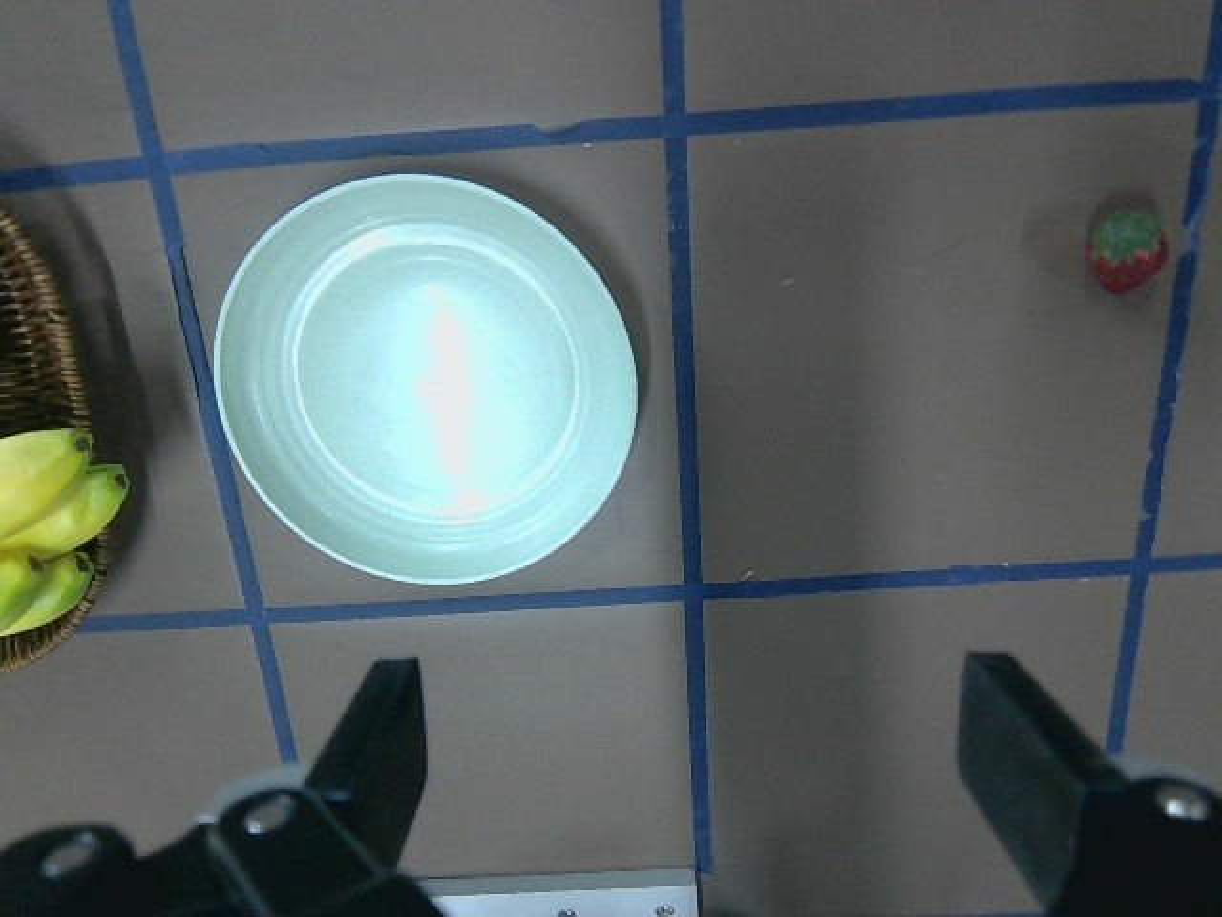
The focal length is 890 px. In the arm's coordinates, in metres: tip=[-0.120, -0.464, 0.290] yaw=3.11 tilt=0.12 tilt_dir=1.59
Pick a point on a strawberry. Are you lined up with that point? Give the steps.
Strawberry: at (1127, 249)
Spot straight below the gripper: (658, 343)
Error right in the image ≈ 0.206 m
Error up in the image ≈ 0.044 m
Image right, in the arm's axes = (cos(yaw), sin(yaw)) = (cos(3.11), sin(3.11)) = (-1.000, 0.032)
Image up, in the arm's axes = (-sin(yaw), cos(yaw)) = (-0.032, -1.000)
Move = error right × image right + error up × image up = 0.206 × (-1.000, 0.032) + 0.044 × (-0.032, -1.000) = (-0.207, -0.037) m
New position = tip + move = (-0.120, -0.464) + (-0.207, -0.037) = (-0.327, -0.501) m
Distance to move = √((-0.207)² + (-0.037)²) = 0.210 m
Lined up (within 0.02 m)? 0.210 ≥ 0.02, so no
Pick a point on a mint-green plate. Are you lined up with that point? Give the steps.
Mint-green plate: at (426, 373)
Spot straight below the gripper: (658, 343)
Error right in the image ≈ -0.113 m
Error up in the image ≈ -0.011 m
Image right, in the arm's axes = (cos(yaw), sin(yaw)) = (cos(3.11), sin(3.11)) = (-1.000, 0.032)
Image up, in the arm's axes = (-sin(yaw), cos(yaw)) = (-0.032, -1.000)
Move = error right × image right + error up × image up = -0.113 × (-1.000, 0.032) + (-0.011) × (-0.032, -1.000) = (0.113, 0.007) m
New position = tip + move = (-0.120, -0.464) + (0.113, 0.007) = (-0.007, -0.457) m
Distance to move = √(0.113² + 0.007²) = 0.113 m
Lined up (within 0.02 m)? 0.113 ≥ 0.02, so no
